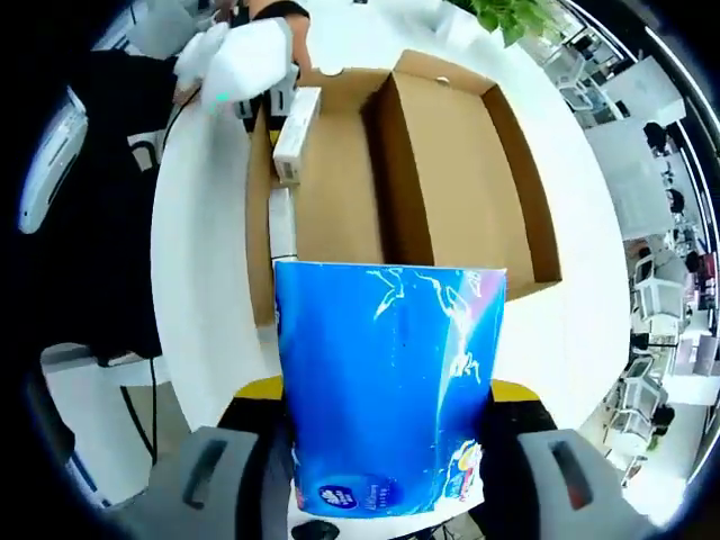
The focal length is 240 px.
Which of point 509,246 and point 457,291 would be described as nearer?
point 457,291

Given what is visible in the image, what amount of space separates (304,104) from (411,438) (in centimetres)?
31.6

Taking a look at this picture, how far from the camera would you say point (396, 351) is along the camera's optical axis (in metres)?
0.073

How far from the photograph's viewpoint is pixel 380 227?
0.291 meters

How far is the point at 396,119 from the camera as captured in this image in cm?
23.3

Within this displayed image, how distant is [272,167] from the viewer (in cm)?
26.1

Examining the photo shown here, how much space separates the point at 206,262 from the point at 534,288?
15.35 inches

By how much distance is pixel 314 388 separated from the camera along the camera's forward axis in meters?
0.073

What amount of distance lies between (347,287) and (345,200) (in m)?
0.233

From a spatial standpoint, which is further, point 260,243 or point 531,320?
point 531,320

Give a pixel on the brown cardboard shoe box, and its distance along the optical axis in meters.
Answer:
(456, 169), 0.224 meters

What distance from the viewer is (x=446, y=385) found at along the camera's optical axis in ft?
0.243

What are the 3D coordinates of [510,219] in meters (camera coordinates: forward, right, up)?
(0.241, 0.157, 0.064)

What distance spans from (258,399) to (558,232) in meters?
0.529

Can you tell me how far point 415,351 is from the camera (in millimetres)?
73

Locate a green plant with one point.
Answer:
[512, 14]

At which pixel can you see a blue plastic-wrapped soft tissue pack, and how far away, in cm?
[388,394], 7.2 cm

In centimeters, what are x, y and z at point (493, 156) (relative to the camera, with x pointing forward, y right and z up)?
(24.7, 14.8, 14.9)

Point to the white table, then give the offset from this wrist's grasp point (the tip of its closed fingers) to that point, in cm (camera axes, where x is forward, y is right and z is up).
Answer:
(208,293), offset (11.1, -21.6, 3.2)

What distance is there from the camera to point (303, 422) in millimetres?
73

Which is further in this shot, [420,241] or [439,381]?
[420,241]
